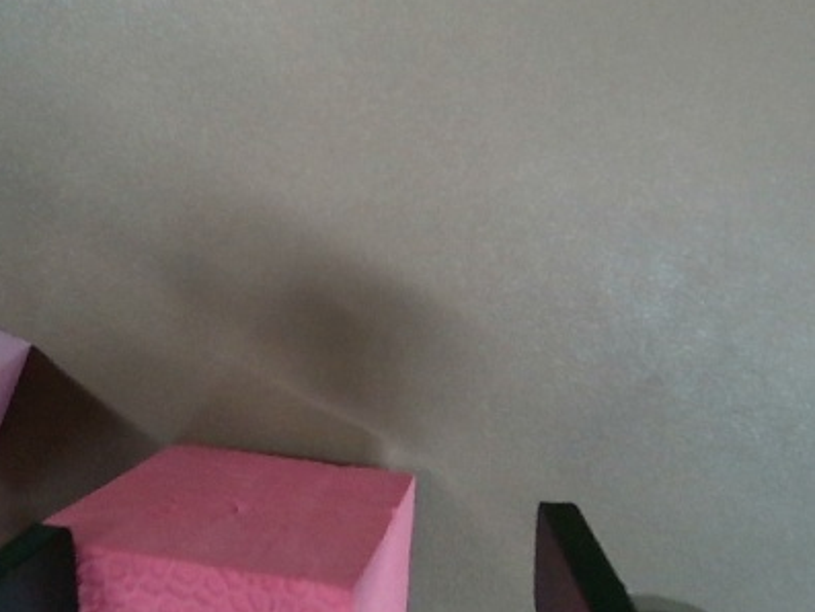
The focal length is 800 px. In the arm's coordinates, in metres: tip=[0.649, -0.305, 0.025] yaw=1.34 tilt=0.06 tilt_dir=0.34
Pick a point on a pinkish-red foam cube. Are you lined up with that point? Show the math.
Pinkish-red foam cube: pixel (235, 608)
Going straight down, the gripper lands at: (303, 548)
Offset right in the image ≈ -0.010 m
Offset up in the image ≈ 0.005 m, ignoring height (the point only appears below the landing spot because of the viewpoint)
Image right, in the arm's axes = (cos(yaw), sin(yaw)) = (cos(1.34), sin(1.34)) = (0.229, 0.973)
Image up, in the arm's axes = (-sin(yaw), cos(yaw)) = (-0.973, 0.229)
Move = offset right * image right + offset up * image up = -0.010 * (0.229, 0.973) + 0.005 * (-0.973, 0.229) = (-0.007, -0.009) m
Target = tip + move = (0.649, -0.305) + (-0.007, -0.009) = (0.642, -0.314) m
Distance to move = sqrt((-0.007)^2 + (-0.009)^2) = 0.011 m
Lined up (within 0.02 m)? 0.011 < 0.02, so yes
